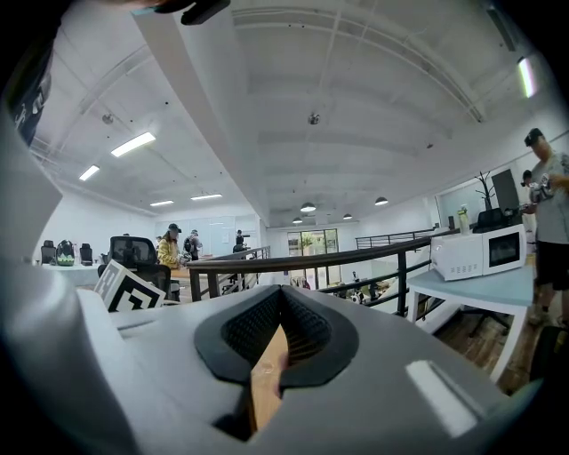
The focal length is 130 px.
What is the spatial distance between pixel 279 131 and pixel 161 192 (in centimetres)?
592.2

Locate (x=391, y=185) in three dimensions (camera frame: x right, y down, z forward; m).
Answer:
(4.938, -1.796, 5.080)

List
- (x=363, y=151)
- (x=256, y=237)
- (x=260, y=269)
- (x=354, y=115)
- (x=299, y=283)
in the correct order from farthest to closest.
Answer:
(x=299, y=283) → (x=256, y=237) → (x=363, y=151) → (x=354, y=115) → (x=260, y=269)

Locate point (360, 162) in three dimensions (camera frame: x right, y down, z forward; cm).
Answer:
(268.7, -218.9, 411.1)

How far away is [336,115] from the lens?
231.1 centimetres

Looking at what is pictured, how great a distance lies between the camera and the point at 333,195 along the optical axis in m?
6.833

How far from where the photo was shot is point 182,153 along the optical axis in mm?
2981

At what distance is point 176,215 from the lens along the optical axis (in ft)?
17.466

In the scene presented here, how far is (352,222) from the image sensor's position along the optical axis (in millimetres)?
6972

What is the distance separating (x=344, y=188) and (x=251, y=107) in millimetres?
5537

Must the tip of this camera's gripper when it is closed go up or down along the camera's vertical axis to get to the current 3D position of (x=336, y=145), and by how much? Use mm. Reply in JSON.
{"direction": "up", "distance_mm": 2280}

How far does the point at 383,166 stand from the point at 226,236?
6.905 meters

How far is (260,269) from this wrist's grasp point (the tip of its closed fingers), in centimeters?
71.9

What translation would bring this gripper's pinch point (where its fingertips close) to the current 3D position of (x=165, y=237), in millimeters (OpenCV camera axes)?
(-1880, 161, 1628)

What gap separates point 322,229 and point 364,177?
3328mm

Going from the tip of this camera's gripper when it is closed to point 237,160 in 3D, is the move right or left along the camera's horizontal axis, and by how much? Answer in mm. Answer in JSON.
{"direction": "left", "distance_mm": 601}

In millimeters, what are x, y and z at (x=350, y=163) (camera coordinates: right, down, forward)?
(2337, -2152, 4196)

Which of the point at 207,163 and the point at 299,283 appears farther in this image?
the point at 299,283

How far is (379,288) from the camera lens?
6145 millimetres

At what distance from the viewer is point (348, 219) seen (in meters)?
6.978

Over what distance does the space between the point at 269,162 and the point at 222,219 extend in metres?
3.122

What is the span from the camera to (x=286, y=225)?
7230 mm

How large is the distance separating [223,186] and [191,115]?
498.6 cm

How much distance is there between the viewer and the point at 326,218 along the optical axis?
6.917 metres

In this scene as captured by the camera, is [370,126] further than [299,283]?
No

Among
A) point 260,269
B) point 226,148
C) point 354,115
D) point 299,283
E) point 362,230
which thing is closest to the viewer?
point 260,269

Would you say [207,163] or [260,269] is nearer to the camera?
[260,269]
